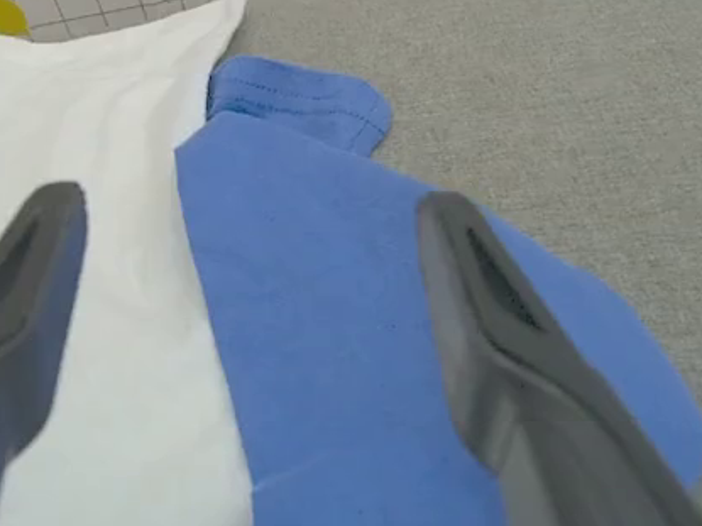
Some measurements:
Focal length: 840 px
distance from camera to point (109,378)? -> around 24.7 centimeters
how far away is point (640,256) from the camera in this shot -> around 25.4 centimeters
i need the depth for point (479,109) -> around 31.4 centimeters
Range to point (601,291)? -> around 23.1 centimeters
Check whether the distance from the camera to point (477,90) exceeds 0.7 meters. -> no
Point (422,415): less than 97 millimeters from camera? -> no
